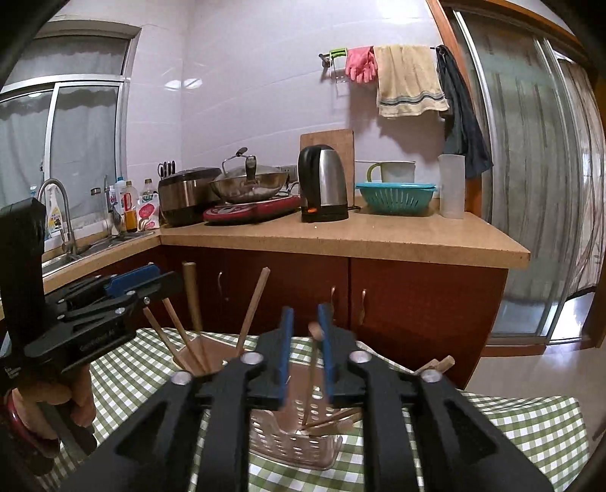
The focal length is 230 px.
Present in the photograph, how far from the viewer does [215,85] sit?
1.102 meters

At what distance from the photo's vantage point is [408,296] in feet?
1.538

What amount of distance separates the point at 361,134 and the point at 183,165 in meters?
1.212

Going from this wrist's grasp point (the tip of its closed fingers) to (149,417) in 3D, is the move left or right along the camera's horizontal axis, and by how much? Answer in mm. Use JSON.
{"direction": "left", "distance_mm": 47}

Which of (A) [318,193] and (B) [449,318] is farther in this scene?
(A) [318,193]

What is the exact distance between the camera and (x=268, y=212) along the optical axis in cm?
75.8

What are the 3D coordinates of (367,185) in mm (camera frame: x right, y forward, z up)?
(201, 706, 224)

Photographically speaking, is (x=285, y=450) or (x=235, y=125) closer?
(x=285, y=450)

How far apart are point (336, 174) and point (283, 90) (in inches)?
27.94

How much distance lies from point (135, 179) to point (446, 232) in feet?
5.141

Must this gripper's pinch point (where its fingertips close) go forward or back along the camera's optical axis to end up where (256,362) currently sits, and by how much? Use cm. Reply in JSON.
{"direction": "back", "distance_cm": 5.4}

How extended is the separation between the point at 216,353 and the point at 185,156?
1.548 metres

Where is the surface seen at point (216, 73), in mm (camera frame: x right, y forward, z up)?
(-572, 1071, 1175)

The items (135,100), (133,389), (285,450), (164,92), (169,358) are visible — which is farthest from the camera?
(164,92)

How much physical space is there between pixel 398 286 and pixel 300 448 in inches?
15.06

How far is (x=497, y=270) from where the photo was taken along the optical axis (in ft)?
1.193

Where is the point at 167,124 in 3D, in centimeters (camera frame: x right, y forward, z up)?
(-95.4, 121.4, 90.7)

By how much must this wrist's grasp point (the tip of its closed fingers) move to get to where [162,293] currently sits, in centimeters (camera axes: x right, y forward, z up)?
(-11.4, 2.8, 0.6)

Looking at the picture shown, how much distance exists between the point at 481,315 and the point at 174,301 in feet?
3.467

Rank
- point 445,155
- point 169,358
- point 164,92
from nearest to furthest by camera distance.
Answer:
point 169,358 < point 445,155 < point 164,92

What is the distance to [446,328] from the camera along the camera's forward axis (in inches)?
17.76

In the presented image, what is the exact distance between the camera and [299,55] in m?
0.863

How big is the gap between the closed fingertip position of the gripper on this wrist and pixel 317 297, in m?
0.444

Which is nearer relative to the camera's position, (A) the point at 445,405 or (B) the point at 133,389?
(A) the point at 445,405

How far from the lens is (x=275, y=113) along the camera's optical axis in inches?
40.30

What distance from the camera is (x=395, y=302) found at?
0.486 metres

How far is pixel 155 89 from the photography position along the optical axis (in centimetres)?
103.0
